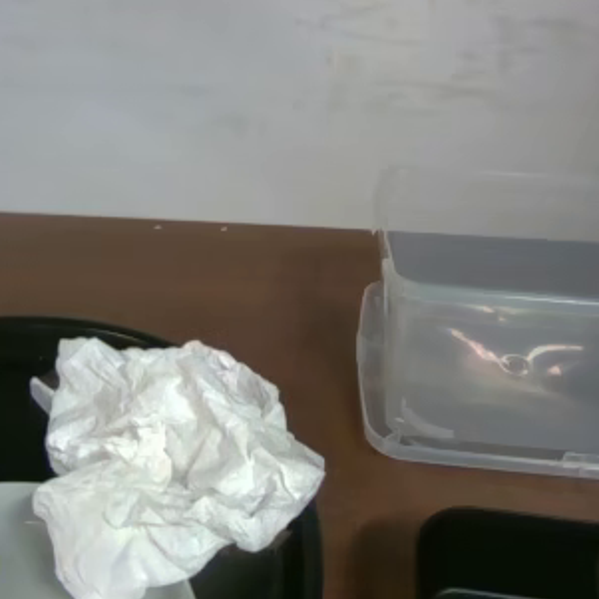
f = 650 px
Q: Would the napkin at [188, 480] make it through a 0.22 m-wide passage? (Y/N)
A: Y
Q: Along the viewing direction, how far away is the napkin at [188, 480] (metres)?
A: 0.272 m
